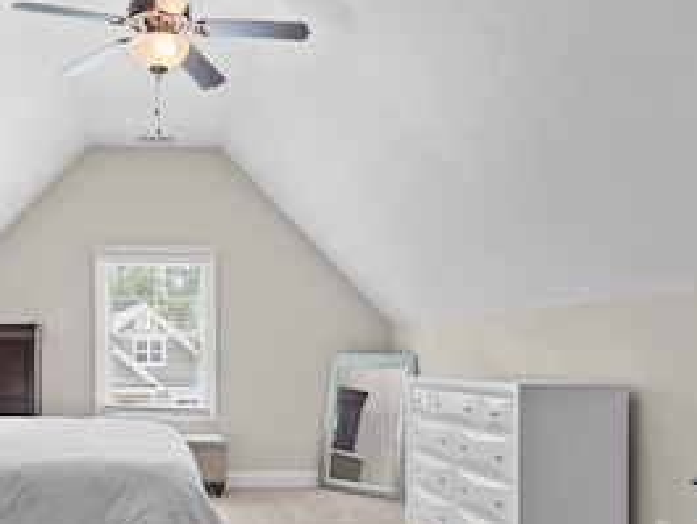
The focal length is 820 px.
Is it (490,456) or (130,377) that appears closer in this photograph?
(490,456)

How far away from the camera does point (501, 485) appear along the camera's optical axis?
371 centimetres

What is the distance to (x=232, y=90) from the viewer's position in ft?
18.8

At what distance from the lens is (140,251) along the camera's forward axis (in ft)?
21.7

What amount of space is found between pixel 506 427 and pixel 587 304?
2.47ft

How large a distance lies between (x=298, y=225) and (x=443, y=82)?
131 inches

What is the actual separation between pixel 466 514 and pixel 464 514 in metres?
0.03

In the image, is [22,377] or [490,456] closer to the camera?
[490,456]

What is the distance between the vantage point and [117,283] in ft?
21.8

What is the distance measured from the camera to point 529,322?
15.3 ft

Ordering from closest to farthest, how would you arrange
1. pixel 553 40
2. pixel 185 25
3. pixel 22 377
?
pixel 553 40 < pixel 185 25 < pixel 22 377

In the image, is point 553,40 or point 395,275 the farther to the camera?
point 395,275

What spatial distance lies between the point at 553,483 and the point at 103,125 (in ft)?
13.9

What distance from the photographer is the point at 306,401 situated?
22.3 ft

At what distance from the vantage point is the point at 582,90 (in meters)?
3.04

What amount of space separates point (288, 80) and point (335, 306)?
8.11ft

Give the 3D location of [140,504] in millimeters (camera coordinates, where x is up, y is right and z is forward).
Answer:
(-875, -748, 2820)

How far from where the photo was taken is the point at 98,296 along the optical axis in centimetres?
652

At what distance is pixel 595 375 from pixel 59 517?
8.18ft

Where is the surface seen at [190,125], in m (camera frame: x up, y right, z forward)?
(1.03, -1.23, 6.33)

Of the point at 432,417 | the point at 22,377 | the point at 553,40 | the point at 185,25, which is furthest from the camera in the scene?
the point at 22,377

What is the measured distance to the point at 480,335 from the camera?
17.5ft

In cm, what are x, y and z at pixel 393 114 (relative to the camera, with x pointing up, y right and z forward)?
(70, 19, 427)
